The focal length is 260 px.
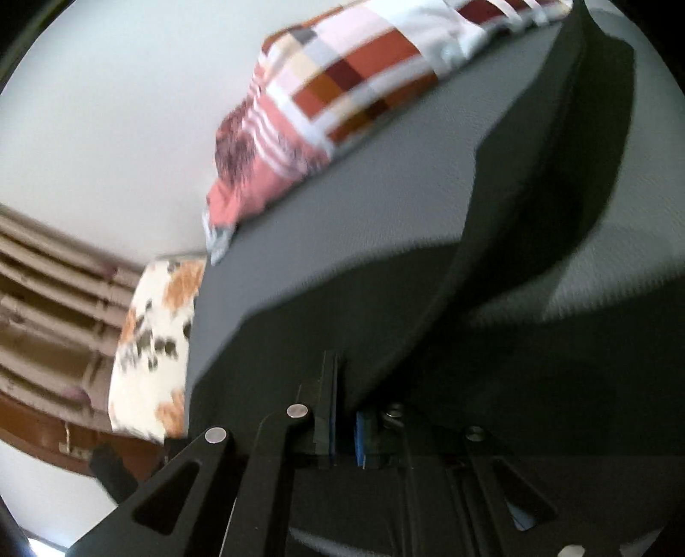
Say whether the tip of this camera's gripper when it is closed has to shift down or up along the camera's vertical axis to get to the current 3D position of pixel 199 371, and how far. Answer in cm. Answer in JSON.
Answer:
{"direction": "down", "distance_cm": 14.4}

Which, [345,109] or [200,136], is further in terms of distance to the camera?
[200,136]

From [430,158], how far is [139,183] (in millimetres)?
736

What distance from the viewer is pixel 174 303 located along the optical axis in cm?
67.6

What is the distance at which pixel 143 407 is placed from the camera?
53.4cm

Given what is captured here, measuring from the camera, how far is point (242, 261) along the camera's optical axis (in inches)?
18.92

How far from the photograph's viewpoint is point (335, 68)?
230mm

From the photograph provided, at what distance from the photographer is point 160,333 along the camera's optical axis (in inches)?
24.81

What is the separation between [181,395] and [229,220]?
1.526 feet

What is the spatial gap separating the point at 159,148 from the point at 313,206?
1.523ft

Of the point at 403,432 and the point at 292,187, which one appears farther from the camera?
the point at 292,187

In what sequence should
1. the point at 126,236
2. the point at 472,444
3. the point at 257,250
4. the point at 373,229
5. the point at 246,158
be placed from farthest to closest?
1. the point at 126,236
2. the point at 257,250
3. the point at 246,158
4. the point at 373,229
5. the point at 472,444

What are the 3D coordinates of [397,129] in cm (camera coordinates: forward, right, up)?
(27.8, 6.9, 19.7)

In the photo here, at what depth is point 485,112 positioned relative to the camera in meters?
0.192

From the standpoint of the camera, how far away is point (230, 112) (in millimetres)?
411

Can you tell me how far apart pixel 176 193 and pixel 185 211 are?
7.3cm

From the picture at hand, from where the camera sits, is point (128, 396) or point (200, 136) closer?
point (200, 136)

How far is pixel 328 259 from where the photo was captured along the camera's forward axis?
291mm

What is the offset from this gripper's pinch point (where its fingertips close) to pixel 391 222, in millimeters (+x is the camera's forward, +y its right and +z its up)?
(113, 46, 99)

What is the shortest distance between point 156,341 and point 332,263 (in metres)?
0.650

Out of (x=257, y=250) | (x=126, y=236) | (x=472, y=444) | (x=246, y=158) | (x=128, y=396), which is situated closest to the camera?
(x=472, y=444)

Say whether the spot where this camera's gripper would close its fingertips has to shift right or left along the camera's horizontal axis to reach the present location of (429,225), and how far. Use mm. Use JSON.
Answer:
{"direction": "right", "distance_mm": 73}

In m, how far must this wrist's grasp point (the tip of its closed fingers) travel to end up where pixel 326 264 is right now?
0.175

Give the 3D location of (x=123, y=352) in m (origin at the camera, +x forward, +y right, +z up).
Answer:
(0.599, -0.687, -0.200)

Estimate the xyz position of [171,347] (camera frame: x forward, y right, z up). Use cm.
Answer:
(61.0, -47.2, -16.1)

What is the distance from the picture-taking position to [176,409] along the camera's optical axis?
0.543 m

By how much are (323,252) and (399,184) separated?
0.114 metres
